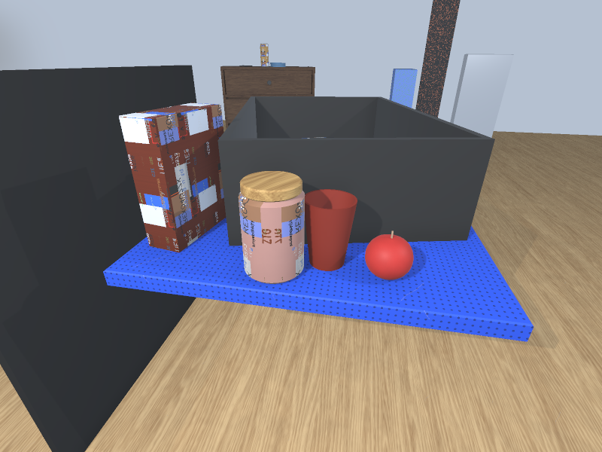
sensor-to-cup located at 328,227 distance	428mm.
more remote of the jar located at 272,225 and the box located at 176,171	The box.
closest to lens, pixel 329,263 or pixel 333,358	Pixel 329,263.
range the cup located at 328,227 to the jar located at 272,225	78mm.
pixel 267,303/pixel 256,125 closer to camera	Pixel 267,303.
